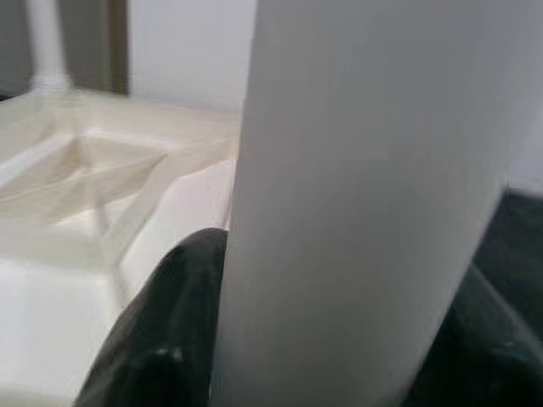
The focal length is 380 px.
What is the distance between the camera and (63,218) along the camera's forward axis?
32.2cm

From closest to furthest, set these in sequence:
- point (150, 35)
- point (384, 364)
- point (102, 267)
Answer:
point (384, 364) → point (102, 267) → point (150, 35)

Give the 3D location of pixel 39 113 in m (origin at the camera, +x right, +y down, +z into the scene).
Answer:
(-0.279, -0.108, 0.456)

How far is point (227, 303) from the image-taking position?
2.39 inches

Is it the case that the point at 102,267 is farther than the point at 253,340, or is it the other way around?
the point at 102,267

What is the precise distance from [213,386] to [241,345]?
0.43 inches

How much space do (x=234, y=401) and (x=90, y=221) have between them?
29.9cm

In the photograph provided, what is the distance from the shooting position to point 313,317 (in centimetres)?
5.4

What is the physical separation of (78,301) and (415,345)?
0.245 m

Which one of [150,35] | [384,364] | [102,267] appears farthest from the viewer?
[150,35]

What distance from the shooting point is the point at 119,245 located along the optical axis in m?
0.305

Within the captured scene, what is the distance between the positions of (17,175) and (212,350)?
39.6 cm

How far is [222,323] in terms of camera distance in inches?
2.42

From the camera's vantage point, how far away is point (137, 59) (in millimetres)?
480

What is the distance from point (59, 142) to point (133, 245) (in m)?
0.219

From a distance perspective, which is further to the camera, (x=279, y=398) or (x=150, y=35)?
(x=150, y=35)

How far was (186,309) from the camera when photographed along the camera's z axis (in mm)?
57

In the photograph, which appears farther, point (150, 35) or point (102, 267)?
point (150, 35)

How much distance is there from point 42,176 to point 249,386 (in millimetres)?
403

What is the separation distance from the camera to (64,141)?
0.450 metres

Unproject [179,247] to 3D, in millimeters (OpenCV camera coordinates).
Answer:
(-17, 8, 73)

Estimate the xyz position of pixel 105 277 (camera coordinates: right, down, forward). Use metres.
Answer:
(-0.119, 0.053, 0.273)

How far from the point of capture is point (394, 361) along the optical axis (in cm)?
5.6
